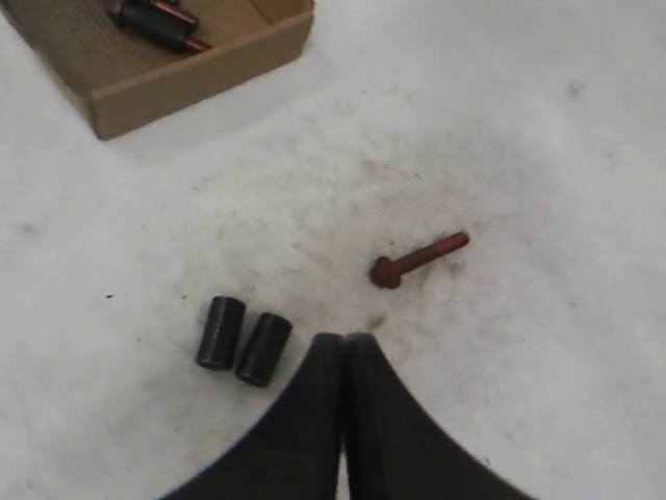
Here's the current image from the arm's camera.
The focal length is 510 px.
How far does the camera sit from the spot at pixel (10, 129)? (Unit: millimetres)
Roughly 282 mm
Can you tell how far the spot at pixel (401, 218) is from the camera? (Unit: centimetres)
Roughly 32.6 cm
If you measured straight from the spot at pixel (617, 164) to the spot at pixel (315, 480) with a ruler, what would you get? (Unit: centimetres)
Roughly 41.6 cm
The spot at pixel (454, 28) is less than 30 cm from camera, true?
No
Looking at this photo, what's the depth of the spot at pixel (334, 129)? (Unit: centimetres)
Roughly 34.5 cm
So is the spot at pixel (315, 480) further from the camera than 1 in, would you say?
Yes
